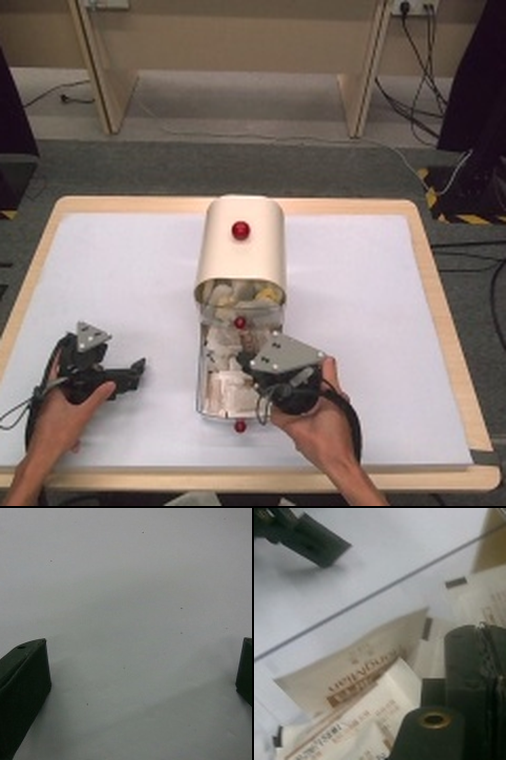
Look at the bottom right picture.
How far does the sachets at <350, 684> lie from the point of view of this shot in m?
~0.177 meters.

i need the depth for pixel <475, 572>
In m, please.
~0.175 meters.

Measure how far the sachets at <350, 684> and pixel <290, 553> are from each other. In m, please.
~0.139 meters.

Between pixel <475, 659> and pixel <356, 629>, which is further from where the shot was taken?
Pixel <356, 629>.

